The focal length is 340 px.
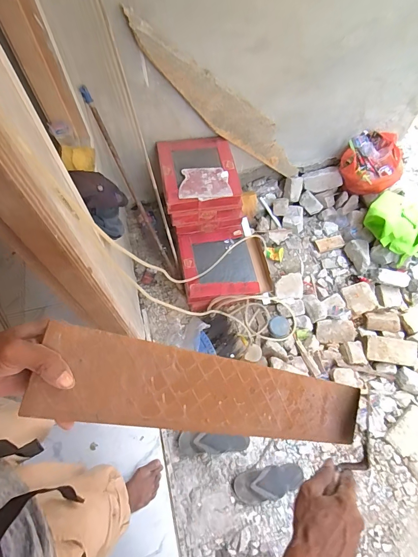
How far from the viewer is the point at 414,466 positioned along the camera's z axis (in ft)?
4.096

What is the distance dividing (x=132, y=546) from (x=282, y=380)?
3.357 feet

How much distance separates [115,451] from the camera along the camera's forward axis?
1.242 m

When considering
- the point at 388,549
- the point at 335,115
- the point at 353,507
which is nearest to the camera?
the point at 353,507

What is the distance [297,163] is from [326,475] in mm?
1489

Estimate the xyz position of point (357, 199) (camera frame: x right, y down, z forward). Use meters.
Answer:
(0.760, -0.403, 1.747)

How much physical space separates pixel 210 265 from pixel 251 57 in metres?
0.775

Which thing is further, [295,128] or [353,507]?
[295,128]

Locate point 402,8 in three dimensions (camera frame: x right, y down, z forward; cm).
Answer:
(64.1, -89.1, 112.6)

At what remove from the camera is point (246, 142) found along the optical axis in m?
1.487

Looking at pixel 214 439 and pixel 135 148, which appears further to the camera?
pixel 135 148

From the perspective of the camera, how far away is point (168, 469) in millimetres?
1215

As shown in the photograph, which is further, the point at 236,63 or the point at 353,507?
the point at 236,63

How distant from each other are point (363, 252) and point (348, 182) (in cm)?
35.1

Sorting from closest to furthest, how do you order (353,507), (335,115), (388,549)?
(353,507) < (388,549) < (335,115)

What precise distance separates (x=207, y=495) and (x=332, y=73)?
1599mm

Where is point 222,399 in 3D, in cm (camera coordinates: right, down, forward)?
(1.8, 15.4, 43.1)

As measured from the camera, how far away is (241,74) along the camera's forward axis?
4.023ft

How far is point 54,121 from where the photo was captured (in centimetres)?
101.9

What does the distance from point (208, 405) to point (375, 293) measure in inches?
54.38

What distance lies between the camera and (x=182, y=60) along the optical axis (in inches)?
44.22

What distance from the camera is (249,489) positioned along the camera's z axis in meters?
1.187

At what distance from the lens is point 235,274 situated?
147.3cm
